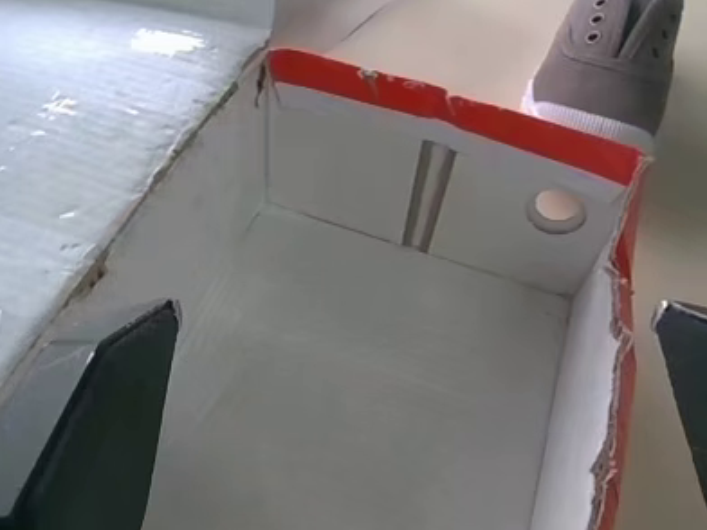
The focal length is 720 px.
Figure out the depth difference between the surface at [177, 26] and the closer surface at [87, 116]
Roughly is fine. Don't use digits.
Four centimetres
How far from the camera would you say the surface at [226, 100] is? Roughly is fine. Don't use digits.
Twenty-five centimetres
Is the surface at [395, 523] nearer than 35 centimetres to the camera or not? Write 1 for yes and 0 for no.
1
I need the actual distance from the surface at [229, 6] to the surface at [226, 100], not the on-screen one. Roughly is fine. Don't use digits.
Five centimetres
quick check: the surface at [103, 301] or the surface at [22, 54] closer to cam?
The surface at [103, 301]
